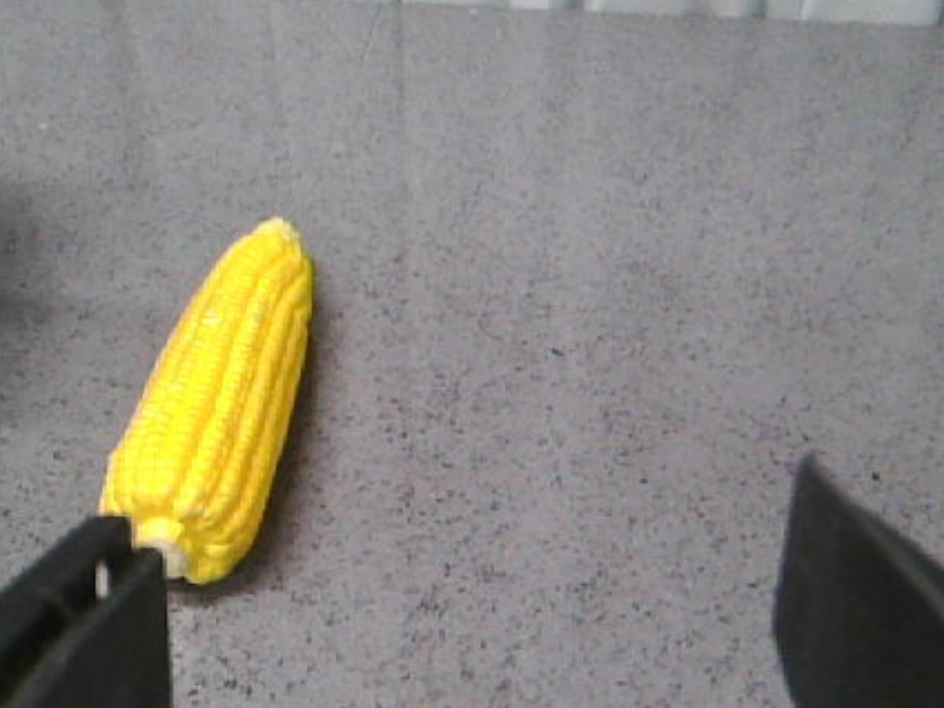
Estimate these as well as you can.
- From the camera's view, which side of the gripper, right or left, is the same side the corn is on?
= left
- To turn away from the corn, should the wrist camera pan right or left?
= right
